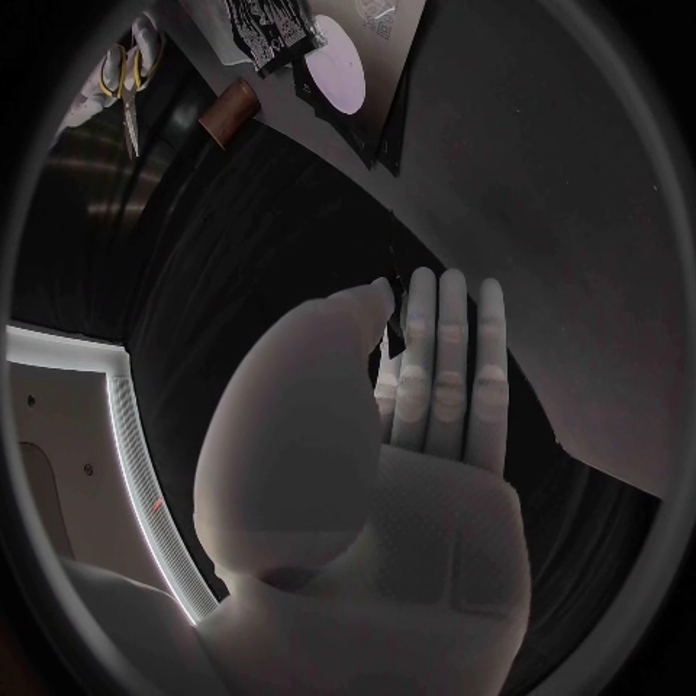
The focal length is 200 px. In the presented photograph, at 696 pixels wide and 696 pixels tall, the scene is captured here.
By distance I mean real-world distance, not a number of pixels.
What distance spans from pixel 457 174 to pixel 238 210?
3.365ft

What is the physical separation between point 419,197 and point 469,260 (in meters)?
0.073

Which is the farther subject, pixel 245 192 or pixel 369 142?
pixel 245 192

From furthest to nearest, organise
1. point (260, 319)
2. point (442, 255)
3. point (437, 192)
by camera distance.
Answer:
1. point (260, 319)
2. point (442, 255)
3. point (437, 192)

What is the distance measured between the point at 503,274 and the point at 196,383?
1.132 meters

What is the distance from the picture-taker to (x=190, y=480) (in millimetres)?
770

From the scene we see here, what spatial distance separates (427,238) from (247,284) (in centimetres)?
76.5

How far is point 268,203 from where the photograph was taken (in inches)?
29.58

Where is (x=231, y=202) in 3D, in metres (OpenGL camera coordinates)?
(-0.618, 0.615, -0.805)

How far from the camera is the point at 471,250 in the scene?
0.161 metres

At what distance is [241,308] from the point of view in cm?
75.5

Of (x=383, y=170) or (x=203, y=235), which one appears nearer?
(x=383, y=170)

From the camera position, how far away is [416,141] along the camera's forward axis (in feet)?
0.403

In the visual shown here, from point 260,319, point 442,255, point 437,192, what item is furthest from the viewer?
point 260,319

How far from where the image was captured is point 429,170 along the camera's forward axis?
0.136 meters

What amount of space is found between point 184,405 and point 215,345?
0.361 m

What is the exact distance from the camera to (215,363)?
774mm

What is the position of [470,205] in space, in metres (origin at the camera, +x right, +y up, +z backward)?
(0.099, 0.095, -0.126)

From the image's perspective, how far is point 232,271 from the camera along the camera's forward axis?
775 mm

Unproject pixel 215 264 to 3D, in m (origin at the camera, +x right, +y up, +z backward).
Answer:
(-0.664, 0.335, -0.802)

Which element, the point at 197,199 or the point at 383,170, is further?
the point at 197,199

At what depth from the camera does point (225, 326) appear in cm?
77.0

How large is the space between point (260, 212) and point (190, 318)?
56.8 cm
